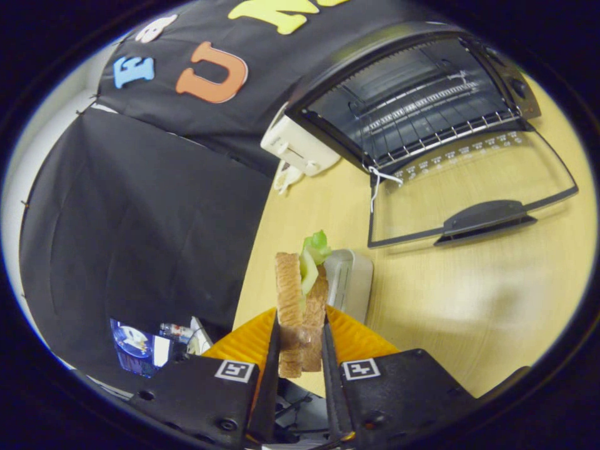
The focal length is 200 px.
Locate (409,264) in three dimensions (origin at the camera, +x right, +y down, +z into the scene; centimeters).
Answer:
(12.1, 4.9, 20.0)

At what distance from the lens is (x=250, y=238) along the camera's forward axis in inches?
40.65

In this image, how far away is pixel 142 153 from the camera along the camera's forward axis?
741 mm

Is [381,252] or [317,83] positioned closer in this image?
[317,83]

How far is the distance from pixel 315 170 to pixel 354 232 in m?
0.209

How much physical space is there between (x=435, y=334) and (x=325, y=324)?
0.416 ft

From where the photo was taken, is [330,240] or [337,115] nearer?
[337,115]

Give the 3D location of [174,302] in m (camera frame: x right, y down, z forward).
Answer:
(-0.740, 0.516, 0.957)

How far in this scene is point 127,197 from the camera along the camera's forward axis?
0.763 meters

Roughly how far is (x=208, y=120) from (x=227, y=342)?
0.944m

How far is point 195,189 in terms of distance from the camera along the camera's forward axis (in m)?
0.894

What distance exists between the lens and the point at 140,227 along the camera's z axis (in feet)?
2.722

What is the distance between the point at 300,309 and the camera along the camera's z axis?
0.110 m

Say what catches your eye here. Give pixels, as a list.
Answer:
- sandwich (302, 300)

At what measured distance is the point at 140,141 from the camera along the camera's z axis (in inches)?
28.12

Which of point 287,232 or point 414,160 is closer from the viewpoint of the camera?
point 414,160

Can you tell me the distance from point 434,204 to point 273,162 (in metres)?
0.805

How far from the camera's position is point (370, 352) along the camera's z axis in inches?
2.88
